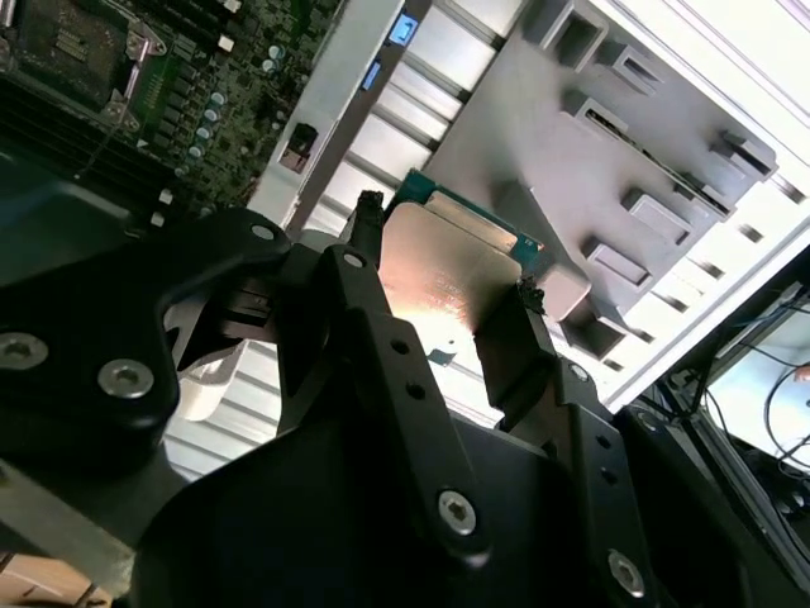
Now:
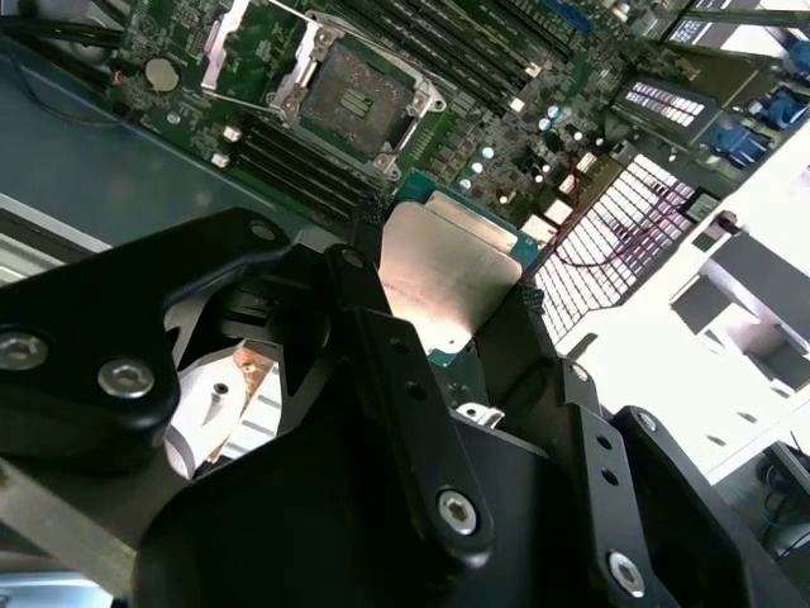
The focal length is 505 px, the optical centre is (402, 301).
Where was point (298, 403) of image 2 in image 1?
on the gripper
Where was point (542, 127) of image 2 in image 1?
[267, 69]
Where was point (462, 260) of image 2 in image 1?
moved
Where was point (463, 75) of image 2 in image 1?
[177, 15]
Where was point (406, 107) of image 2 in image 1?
[125, 50]
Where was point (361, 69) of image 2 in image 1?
[66, 7]
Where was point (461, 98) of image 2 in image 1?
[181, 40]
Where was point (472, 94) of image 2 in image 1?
[189, 35]
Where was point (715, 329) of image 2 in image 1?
hidden
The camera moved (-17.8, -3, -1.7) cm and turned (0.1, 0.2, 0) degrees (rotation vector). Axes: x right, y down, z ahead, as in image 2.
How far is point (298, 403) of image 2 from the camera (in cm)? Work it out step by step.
Same point in image 1: it moves with the camera, so can't triangulate
Depth: about 9.9 cm
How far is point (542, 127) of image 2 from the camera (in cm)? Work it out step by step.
Same point in image 1: (267, 69)
Lens distortion: small
Without the rotation = (267, 69) rotated by (-0.1, -0.2, 0) degrees = (265, 70)
Parallax in x = 265 - 542 = -277 px
Pixels from centre = 265 - 402 = -137 px
Depth = (focal length * move right - pixels from centre * move ahead) / parallax = (505 * (-17.8) - (-137) * (-1.7)) / (-277) = (-8989 - 232.9) / (-277) = -9221.9 / (-277) = 33.3 cm
